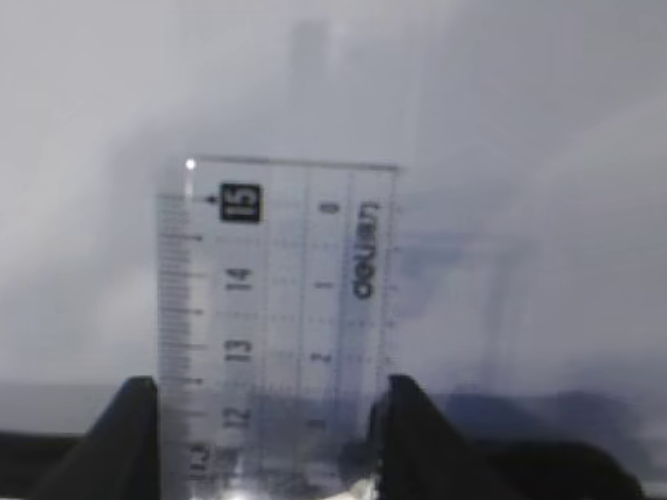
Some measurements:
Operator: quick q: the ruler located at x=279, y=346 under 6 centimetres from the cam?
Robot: no
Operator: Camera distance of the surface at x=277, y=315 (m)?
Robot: 0.116 metres
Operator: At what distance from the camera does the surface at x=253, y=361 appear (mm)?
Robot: 117 millimetres
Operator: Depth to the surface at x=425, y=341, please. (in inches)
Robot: 5.5 inches
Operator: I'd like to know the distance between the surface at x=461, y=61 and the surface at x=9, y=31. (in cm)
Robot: 7.3 centimetres
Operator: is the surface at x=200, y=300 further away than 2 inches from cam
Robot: yes
